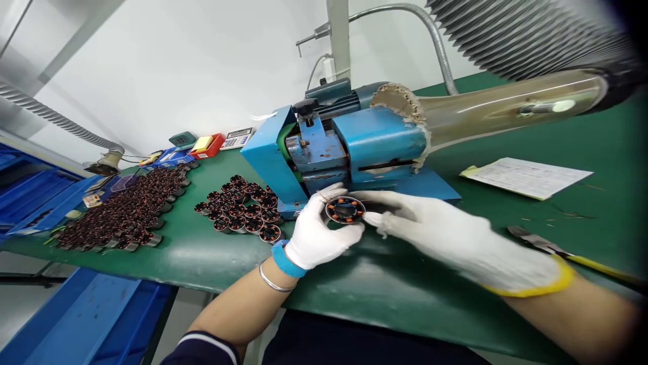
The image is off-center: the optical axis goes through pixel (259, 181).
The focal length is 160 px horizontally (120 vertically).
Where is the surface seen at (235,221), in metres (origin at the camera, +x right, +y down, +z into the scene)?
(-0.057, 0.124, 0.376)

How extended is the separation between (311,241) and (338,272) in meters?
0.232

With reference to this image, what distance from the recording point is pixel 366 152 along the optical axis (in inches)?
7.62

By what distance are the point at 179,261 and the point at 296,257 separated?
33.9 centimetres

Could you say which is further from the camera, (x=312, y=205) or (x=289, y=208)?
(x=289, y=208)

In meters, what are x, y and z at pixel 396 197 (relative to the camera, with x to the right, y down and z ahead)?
(0.162, 0.024, 0.188)

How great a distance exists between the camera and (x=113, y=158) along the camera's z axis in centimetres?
96.7

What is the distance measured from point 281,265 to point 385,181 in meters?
0.247

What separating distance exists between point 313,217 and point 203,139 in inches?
32.67

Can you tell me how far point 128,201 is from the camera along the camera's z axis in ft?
2.376

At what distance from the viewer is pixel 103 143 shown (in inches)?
37.74

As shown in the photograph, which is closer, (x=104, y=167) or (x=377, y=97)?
(x=377, y=97)

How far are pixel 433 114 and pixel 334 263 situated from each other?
376mm

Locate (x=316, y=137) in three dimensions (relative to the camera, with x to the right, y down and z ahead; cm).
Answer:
(9.4, -9.8, 26.2)

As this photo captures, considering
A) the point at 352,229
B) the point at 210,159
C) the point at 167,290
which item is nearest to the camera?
the point at 352,229

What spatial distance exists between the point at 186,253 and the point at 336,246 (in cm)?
38.6

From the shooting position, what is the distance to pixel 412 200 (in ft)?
0.578

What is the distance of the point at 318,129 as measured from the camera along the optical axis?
0.275 m

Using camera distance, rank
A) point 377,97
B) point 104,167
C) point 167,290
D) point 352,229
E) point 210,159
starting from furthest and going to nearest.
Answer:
point 104,167
point 210,159
point 167,290
point 377,97
point 352,229

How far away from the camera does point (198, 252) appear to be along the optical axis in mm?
399

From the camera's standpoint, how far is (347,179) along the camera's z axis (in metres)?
0.248

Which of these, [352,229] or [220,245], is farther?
[220,245]

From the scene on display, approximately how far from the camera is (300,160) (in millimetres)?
221
